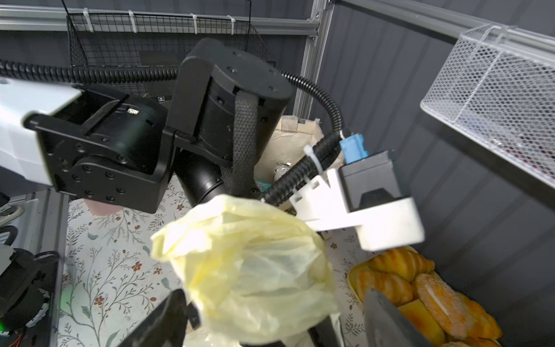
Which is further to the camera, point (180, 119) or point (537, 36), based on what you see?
point (537, 36)

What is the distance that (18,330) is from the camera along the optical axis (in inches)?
14.67

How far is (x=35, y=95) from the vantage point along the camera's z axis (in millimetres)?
151

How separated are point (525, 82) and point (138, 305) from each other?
2.217ft

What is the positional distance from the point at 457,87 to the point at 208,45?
36.3 centimetres

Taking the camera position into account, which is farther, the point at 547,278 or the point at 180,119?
the point at 547,278

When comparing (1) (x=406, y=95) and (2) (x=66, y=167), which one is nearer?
(2) (x=66, y=167)

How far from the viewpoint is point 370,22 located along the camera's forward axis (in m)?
0.566

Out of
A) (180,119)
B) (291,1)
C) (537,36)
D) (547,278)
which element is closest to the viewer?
(180,119)

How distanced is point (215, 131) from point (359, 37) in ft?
1.992

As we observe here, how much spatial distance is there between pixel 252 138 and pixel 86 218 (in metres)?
0.623

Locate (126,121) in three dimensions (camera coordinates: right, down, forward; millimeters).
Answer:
(-110, -36, 167)

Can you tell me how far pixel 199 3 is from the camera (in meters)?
0.516

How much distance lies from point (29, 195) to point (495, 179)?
103.7cm

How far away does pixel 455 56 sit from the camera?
1.083 ft

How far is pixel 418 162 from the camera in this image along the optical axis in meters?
0.543

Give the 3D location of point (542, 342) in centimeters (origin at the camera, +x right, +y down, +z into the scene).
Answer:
(48.6, 29.0, 42.2)

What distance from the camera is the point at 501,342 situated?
1.572 ft

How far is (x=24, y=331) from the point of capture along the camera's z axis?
1.235ft

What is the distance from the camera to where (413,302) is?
18.01 inches

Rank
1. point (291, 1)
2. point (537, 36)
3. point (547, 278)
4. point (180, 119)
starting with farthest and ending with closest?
point (291, 1)
point (547, 278)
point (537, 36)
point (180, 119)

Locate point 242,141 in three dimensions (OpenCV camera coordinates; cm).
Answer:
(-2.0, -1.7, 13.0)

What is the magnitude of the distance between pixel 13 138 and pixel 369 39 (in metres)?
0.663
